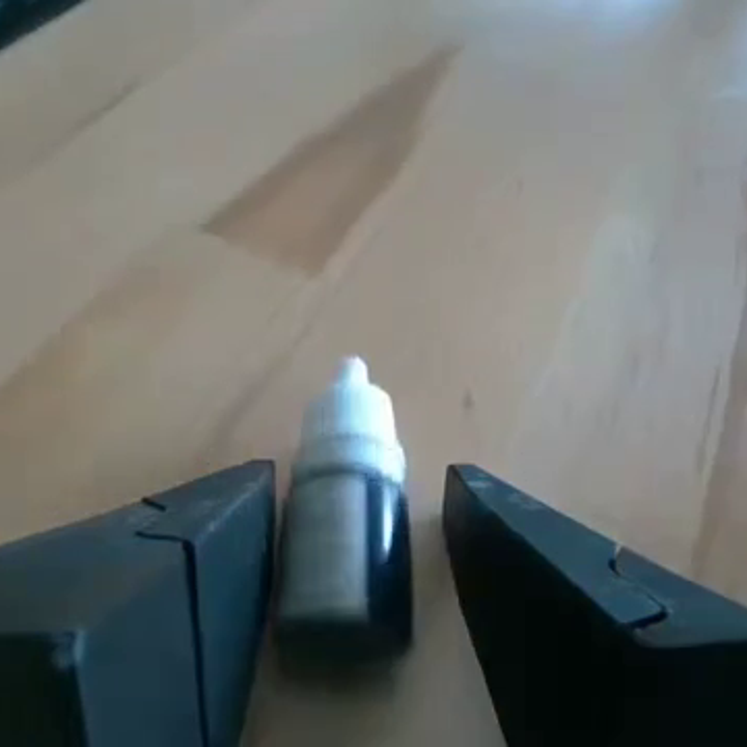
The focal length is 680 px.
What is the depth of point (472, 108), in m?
0.197
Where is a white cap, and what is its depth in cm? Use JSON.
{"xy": [349, 438], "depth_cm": 11.0}
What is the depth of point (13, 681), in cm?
3.6
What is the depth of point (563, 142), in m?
0.186
